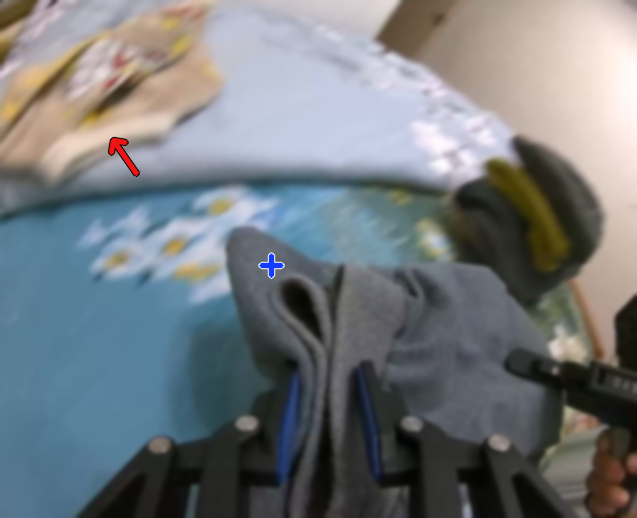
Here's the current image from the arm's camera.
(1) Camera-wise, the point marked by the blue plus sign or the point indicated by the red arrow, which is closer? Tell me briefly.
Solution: The nearer one is the point marked by the blue plus sign.
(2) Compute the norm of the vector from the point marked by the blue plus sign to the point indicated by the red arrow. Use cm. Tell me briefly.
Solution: roughly 27.8 centimetres
